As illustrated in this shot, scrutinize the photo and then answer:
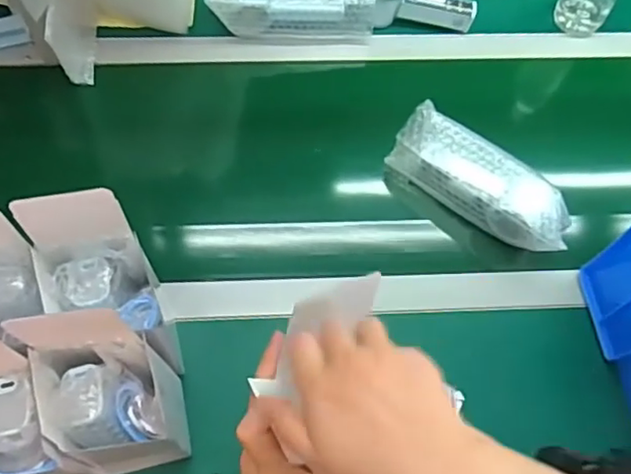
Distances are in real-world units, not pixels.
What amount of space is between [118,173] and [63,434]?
0.647 m

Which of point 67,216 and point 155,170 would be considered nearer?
point 67,216

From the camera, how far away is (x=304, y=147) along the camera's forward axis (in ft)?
3.695

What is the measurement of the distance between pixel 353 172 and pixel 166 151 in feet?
1.192

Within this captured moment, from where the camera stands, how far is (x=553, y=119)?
207.4 centimetres

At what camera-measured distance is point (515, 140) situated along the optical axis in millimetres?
2103

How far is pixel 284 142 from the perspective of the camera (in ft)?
3.654

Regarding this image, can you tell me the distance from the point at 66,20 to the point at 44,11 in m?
0.051

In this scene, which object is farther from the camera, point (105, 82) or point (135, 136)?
point (135, 136)

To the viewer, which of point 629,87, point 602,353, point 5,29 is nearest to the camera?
point 602,353

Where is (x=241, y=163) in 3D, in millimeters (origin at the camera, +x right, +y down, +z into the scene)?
(-142, -142, 1114)

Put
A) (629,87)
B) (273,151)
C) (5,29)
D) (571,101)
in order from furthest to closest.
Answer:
(571,101), (629,87), (273,151), (5,29)

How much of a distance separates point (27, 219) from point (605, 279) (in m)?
0.556

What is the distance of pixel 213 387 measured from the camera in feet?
1.934

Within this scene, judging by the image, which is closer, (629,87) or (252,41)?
(252,41)

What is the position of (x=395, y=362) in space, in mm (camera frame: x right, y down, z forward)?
(42, 67, 320)

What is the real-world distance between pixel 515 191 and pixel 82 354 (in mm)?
458

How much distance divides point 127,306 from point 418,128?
37.0cm

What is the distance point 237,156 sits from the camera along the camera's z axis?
43.50 inches

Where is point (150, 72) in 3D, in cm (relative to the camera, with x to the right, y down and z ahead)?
(-27.3, -27.1, 93.9)

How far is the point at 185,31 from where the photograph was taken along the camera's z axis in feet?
2.466

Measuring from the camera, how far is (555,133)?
2.080 m

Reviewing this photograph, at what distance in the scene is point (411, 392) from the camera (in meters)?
0.303
